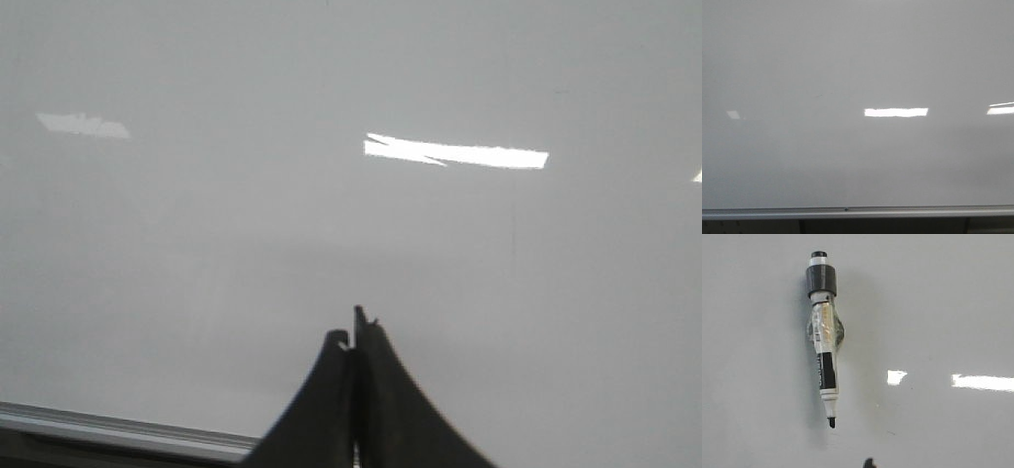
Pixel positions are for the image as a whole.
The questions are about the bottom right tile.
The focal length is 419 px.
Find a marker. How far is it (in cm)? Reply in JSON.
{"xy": [824, 336], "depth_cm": 32.5}
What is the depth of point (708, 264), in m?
0.35
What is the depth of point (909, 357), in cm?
35.5
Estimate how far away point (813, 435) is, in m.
0.35
